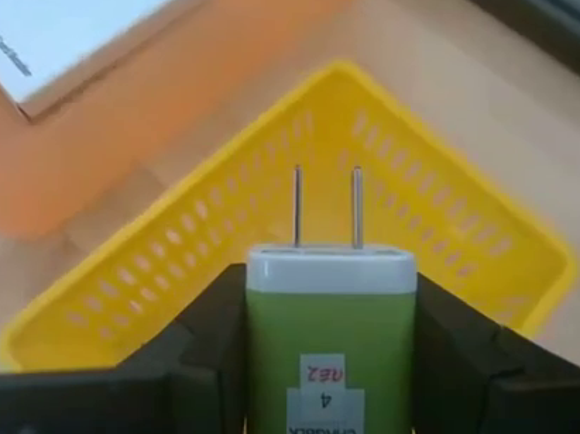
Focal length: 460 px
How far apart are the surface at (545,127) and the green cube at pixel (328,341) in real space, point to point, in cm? 21.5 centimeters
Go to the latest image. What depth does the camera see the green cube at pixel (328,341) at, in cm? 8.3 centimeters
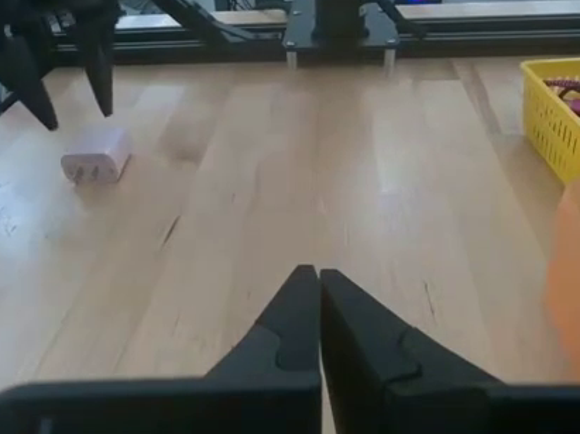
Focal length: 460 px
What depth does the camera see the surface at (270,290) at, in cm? 26.7 centimeters
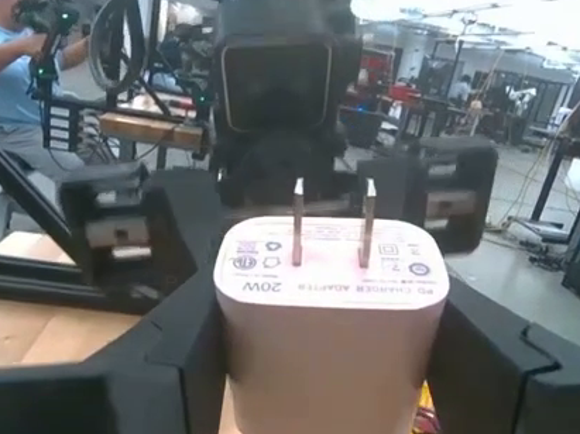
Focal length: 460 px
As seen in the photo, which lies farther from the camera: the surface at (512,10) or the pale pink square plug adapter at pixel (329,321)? The surface at (512,10)
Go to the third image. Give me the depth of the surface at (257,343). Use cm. 8.2 centimeters
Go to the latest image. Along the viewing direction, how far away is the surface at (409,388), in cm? 8.8 centimeters
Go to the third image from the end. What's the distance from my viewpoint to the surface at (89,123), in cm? 22.5 centimeters
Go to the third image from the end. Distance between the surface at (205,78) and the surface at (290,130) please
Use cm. 7.5 centimeters
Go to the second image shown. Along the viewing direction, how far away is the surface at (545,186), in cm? 32.6 centimeters
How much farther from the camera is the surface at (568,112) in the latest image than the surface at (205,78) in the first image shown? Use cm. 381.9 centimeters
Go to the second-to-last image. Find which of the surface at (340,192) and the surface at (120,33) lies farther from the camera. The surface at (120,33)
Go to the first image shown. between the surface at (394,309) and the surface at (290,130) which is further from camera The surface at (290,130)
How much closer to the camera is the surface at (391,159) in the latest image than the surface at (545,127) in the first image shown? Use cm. 5.2 centimeters
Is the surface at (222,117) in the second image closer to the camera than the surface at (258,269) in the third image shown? No
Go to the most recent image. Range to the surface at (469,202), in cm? 20.7 centimeters
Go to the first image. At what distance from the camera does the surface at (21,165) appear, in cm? 21.5 centimeters
